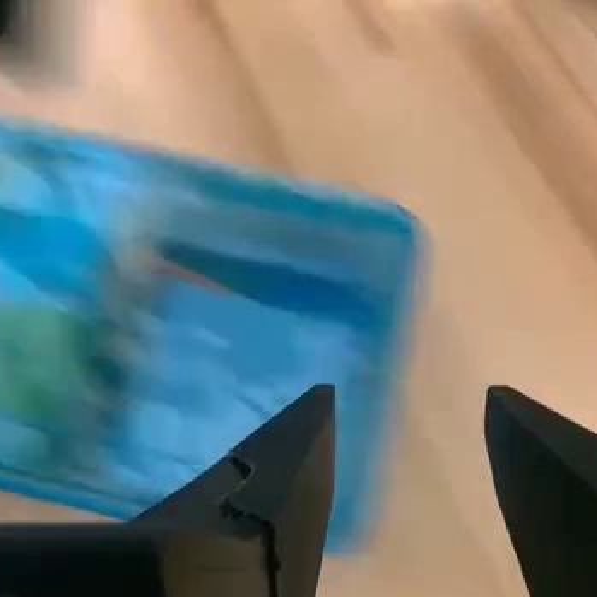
Is the gripper's aim off the case located at <115, 308> by no more than 5 cm? Return a boolean. -> False
Please estimate how far the case located at <115, 308> lies ahead of the gripper tips along its pointing axis. -> Looks like 9.2 cm.
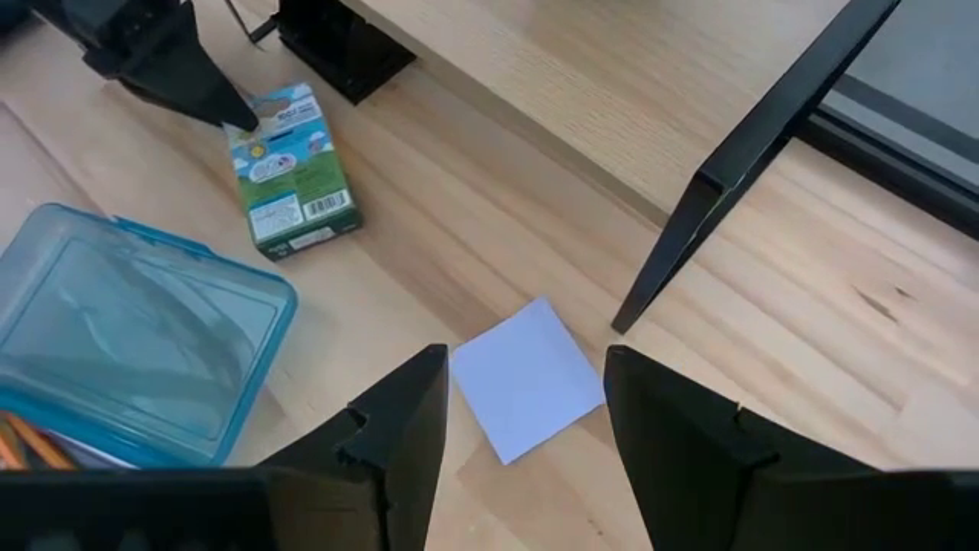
Is the gripper's aim off the black metal frame leg located at <735, 169> by no more than 3.3 cm? Return a boolean. -> False
Please estimate how far the black metal frame leg located at <735, 169> lies ahead of the gripper tips along its pointing axis. -> Looks like 7.3 cm.
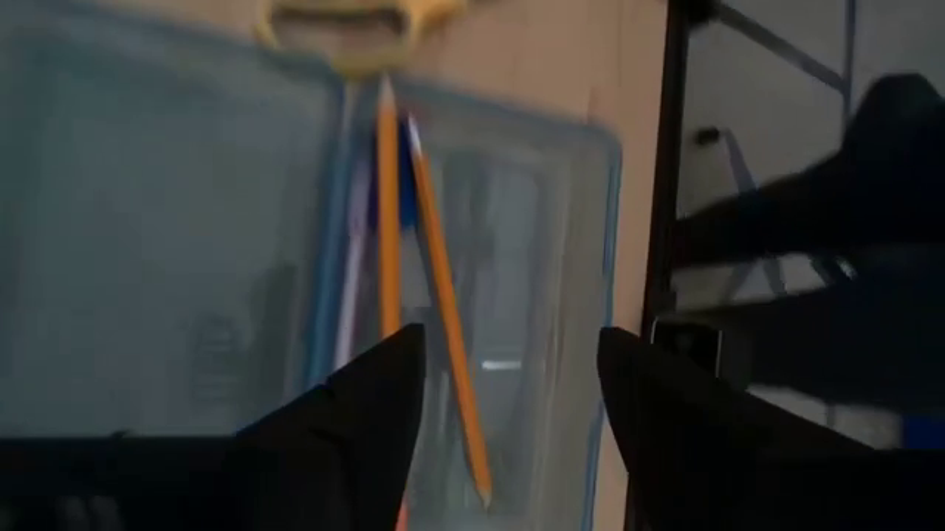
Is the gripper's aim off the purple pen located at <352, 280> by no more than 4.8 cm? Return a boolean. -> False
Please estimate how far the purple pen located at <352, 280> lies ahead of the gripper tips along its pointing axis. -> Looks like 10.2 cm.
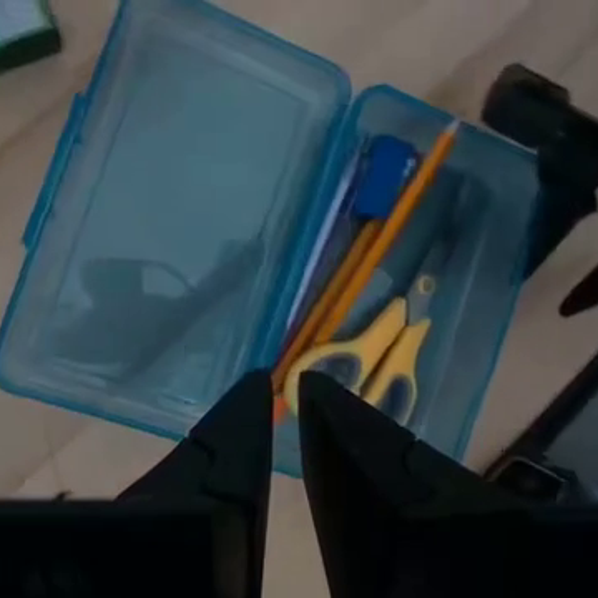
Is the gripper's aim off the translucent blue plastic hinged case located at <156, 235> by no more than 3 cm? Return a boolean. -> False
Please estimate how far the tiny blue eraser located at <386, 171> lies ahead of the gripper tips along its pointing axis. -> Looks like 22.4 cm.
